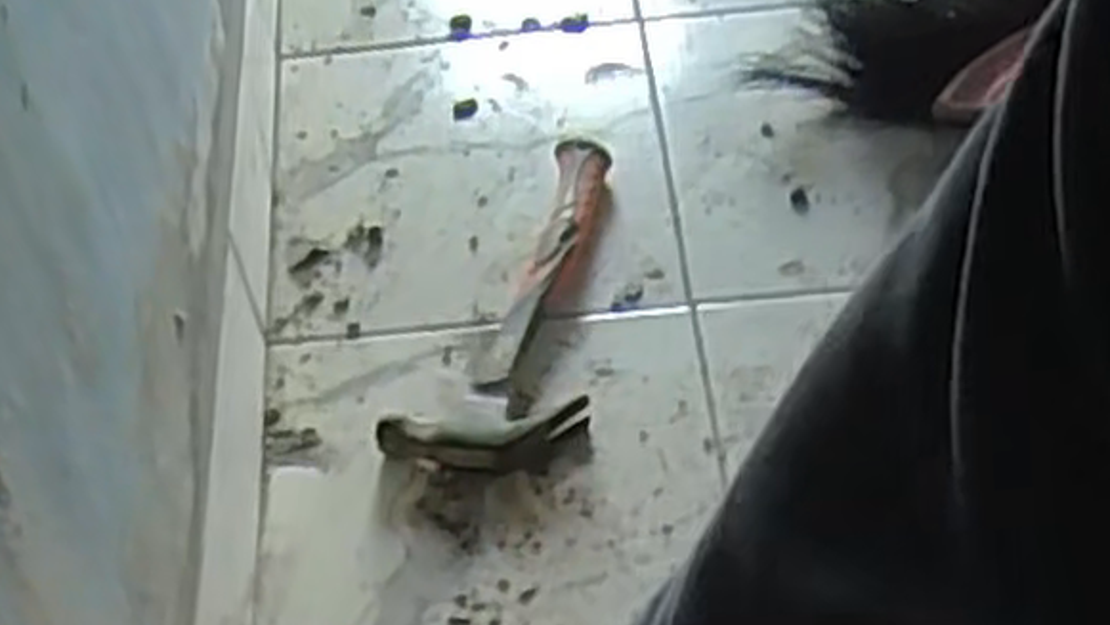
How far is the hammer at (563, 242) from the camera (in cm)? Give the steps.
Opposite edges: (601, 144), (393, 461)
True span across the line of sight ~ 25.8 cm
Apparent span = sqrt((601 - 393)**2 + (461 - 144)**2) = 379 px
Focal length ~ 1370 px
Distance from the camera = focal length * true span / apparent span = 1370 * 25.8 / 379 = 93.3 cm
